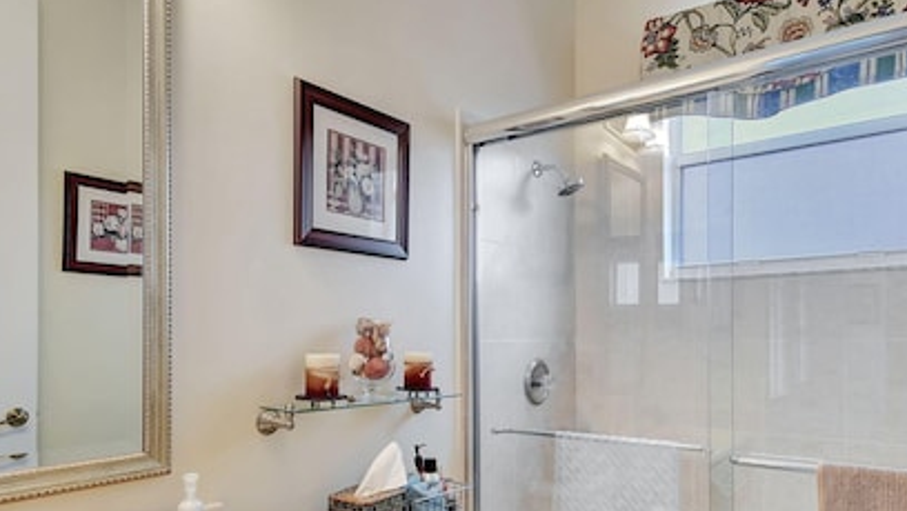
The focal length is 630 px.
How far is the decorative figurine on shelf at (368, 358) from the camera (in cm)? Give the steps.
Edges: (368, 317), (367, 399)
True size: about 18.5 cm
Size in pixels = sqrt((368 - 367)^2 + (399 - 317)^2) = 82 px
Distance from the camera = focal length * true size / size in pixels = 630 * 18.5 / 82 = 142.1 cm
